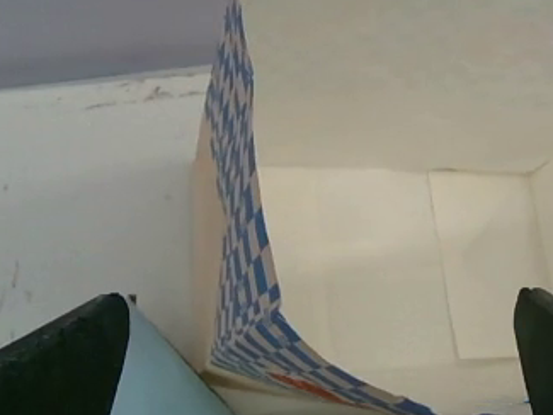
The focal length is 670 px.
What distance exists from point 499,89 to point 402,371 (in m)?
0.208

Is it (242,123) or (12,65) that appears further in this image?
(12,65)

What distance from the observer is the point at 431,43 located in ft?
1.224

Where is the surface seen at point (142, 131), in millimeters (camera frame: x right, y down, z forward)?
(-98, -56, 503)

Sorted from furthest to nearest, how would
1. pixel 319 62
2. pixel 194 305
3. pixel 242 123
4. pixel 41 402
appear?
pixel 194 305 → pixel 319 62 → pixel 242 123 → pixel 41 402

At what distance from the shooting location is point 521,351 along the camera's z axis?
0.142 metres

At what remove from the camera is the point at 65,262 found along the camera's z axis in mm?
460

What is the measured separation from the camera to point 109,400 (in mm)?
142

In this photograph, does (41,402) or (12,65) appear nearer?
(41,402)

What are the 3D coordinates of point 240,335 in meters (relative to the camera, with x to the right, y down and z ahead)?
(-0.013, 0.047, 0.250)

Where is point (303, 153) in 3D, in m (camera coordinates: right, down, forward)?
(0.021, -0.039, 0.487)

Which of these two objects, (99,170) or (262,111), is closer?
(262,111)

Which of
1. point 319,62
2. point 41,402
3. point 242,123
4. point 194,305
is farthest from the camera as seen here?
point 194,305

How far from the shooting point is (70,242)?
466mm

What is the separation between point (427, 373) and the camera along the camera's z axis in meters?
0.469

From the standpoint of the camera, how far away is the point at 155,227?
0.478 metres

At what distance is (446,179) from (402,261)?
8.2cm

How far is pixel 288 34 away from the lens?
34.2cm

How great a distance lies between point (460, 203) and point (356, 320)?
132mm

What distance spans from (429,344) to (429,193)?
12.0cm

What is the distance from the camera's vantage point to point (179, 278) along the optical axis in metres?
0.467

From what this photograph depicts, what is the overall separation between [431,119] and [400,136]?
3.0cm

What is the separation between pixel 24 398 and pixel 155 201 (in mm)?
383
